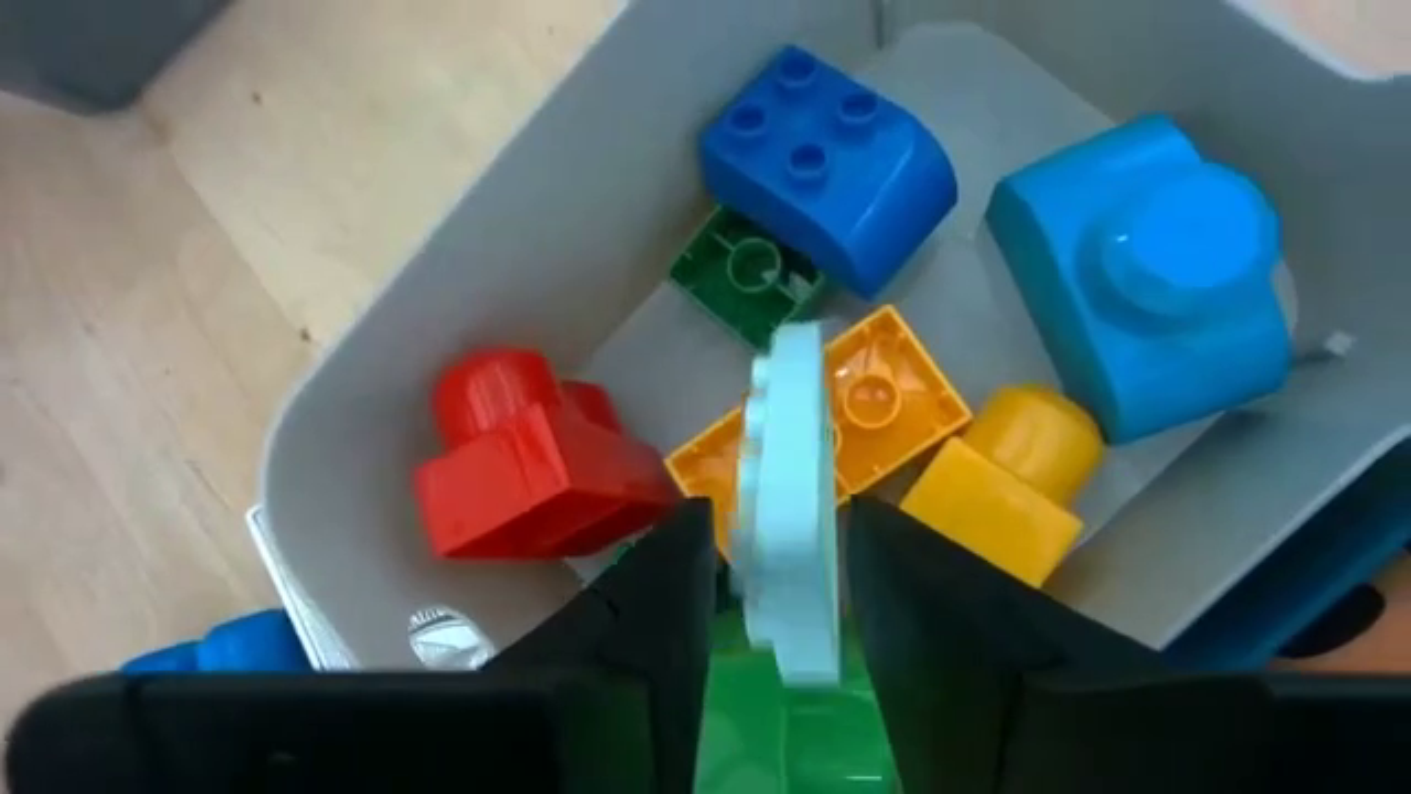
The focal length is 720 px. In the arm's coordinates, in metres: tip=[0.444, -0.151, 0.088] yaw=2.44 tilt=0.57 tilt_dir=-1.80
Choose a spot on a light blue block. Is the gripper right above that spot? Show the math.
Light blue block: pixel (788, 477)
Spot straight below the gripper: (777, 521)
Gap right in the image ~ 0.005 m
Gap up in the image ~ 0.007 m
Image right, in the arm's axes = (cos(yaw), sin(yaw)) = (cos(2.44), sin(2.44)) = (-0.764, 0.645)
Image up, in the arm's axes = (-sin(yaw), cos(yaw)) = (-0.645, -0.764)
Move = gap right * image right + gap up * image up = 0.005 * (-0.764, 0.645) + 0.007 * (-0.645, -0.764) = (-0.008, -0.002) m
Target = tip + move = (0.444, -0.151) + (-0.008, -0.002) = (0.436, -0.153) m
Length of the move = sqrt((-0.008)**2 + (-0.002)**2) = 0.008 m
Lined up (within 0.02 m)? 0.008 < 0.02, so yes
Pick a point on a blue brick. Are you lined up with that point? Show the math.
Blue brick: pixel (827, 151)
Spot straight below the gripper: (777, 521)
Gap right in the image ~ 0.006 m
Gap up in the image ~ 0.074 m
Image right, in the arm's axes = (cos(yaw), sin(yaw)) = (cos(2.44), sin(2.44)) = (-0.764, 0.645)
Image up, in the arm's axes = (-sin(yaw), cos(yaw)) = (-0.645, -0.764)
Move = gap right * image right + gap up * image up = 0.006 * (-0.764, 0.645) + 0.074 * (-0.645, -0.764) = (-0.052, -0.053) m
Target = tip + move = (0.444, -0.151) + (-0.052, -0.053) = (0.392, -0.204) m
Length of the move = sqrt((-0.052)**2 + (-0.053)**2) = 0.074 m
Lined up (within 0.02 m)? 0.074 >= 0.02, so no
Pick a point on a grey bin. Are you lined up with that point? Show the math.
Grey bin: pixel (389, 387)
Spot straight below the gripper: (777, 521)
Gap right in the image ~ -0.079 m
Gap up in the image ~ 0.025 m
Image right, in the arm's axes = (cos(yaw), sin(yaw)) = (cos(2.44), sin(2.44)) = (-0.764, 0.645)
Image up, in the arm's axes = (-sin(yaw), cos(yaw)) = (-0.645, -0.764)
Move = gap right * image right + gap up * image up = -0.079 * (-0.764, 0.645) + 0.025 * (-0.645, -0.764) = (0.044, -0.070) m
Target = tip + move = (0.444, -0.151) + (0.044, -0.070) = (0.488, -0.221) m
Length of the move = sqrt(0.044**2 + (-0.070)**2) = 0.083 m
Lined up (within 0.02 m)? 0.083 >= 0.02, so no
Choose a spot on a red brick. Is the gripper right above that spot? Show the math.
Red brick: pixel (525, 477)
Spot straight below the gripper: (777, 521)
Gap right in the image ~ -0.048 m
Gap up in the image ~ 0.008 m
Image right, in the arm's axes = (cos(yaw), sin(yaw)) = (cos(2.44), sin(2.44)) = (-0.764, 0.645)
Image up, in the arm's axes = (-sin(yaw), cos(yaw)) = (-0.645, -0.764)
Move = gap right * image right + gap up * image up = -0.048 * (-0.764, 0.645) + 0.008 * (-0.645, -0.764) = (0.032, -0.037) m
Target = tip + move = (0.444, -0.151) + (0.032, -0.037) = (0.476, -0.188) m
Length of the move = sqrt(0.032**2 + (-0.037)**2) = 0.049 m
Lined up (within 0.02 m)? 0.049 >= 0.02, so no
